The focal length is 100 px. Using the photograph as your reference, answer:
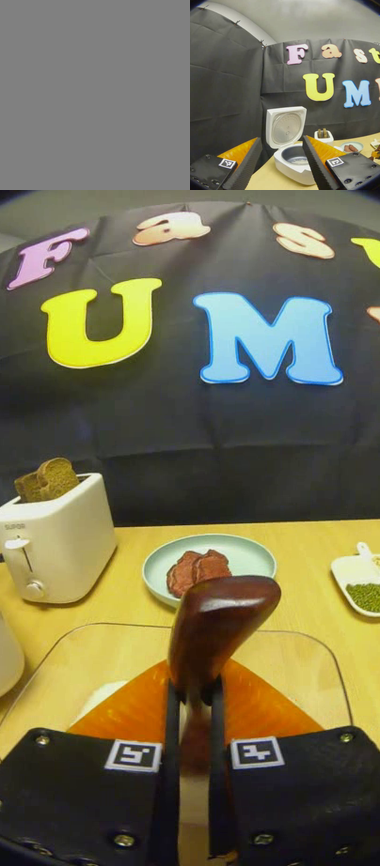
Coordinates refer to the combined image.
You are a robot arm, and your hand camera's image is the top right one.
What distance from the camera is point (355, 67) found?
830 millimetres

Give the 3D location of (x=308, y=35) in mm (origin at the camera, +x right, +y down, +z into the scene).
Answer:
(759, -2101, 2372)

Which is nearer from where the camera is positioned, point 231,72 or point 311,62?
point 231,72

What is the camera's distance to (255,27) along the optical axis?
1.99 meters

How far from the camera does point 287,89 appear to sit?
1064 mm

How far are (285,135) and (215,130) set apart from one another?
542 millimetres

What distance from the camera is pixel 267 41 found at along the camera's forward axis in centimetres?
251.5

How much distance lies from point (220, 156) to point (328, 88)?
1004 mm

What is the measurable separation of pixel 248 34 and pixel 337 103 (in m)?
1.46

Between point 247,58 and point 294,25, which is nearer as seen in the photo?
point 247,58

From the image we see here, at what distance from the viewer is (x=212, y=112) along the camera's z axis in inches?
21.60

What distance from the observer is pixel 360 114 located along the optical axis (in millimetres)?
747

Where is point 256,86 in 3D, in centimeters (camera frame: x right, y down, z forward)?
(-34.3, -11.9, 110.3)

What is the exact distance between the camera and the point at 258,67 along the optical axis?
1185mm

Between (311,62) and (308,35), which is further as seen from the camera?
(308,35)

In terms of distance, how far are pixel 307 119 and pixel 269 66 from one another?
0.89m

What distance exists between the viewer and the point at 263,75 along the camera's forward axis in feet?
3.96
